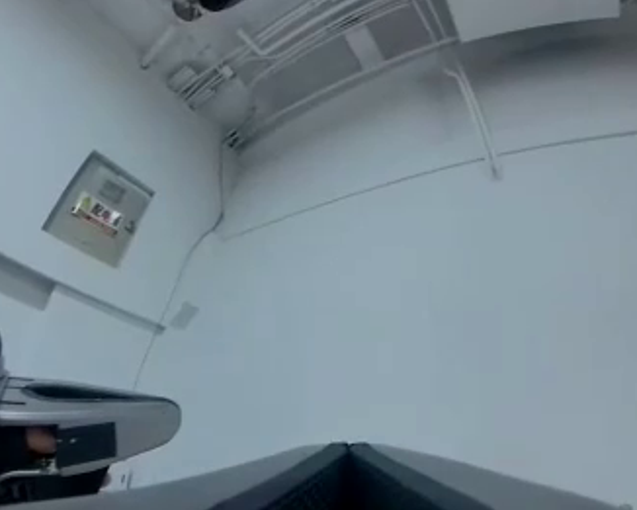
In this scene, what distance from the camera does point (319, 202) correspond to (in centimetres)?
153.0

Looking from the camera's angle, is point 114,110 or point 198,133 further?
point 198,133

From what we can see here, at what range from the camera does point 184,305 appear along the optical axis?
1.70 m

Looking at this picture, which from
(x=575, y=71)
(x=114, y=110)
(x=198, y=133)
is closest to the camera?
(x=575, y=71)

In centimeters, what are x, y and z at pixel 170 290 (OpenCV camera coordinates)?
(-92.8, 20.0, 176.0)

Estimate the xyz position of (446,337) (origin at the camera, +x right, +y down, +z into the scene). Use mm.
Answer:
(387, 241, 814)

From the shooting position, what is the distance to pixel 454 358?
76.7 centimetres

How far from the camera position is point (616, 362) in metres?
0.50

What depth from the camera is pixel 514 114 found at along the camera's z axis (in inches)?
43.58

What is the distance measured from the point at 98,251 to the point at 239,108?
4.613 ft

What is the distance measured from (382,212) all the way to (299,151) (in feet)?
3.09

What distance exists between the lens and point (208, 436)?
116.8cm

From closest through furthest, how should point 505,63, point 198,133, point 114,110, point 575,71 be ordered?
point 575,71 → point 505,63 → point 114,110 → point 198,133

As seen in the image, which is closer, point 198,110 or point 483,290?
point 483,290

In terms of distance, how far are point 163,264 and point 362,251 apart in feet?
4.20

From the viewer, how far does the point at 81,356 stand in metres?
1.28

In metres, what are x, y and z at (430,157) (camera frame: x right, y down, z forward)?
(0.487, -0.443, 1.247)

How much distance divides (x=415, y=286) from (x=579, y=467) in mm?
721

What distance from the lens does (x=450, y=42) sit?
1.43 m

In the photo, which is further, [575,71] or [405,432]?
[575,71]

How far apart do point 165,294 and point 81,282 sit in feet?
1.62

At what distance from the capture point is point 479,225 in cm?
94.4

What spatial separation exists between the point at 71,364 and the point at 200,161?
1.57m
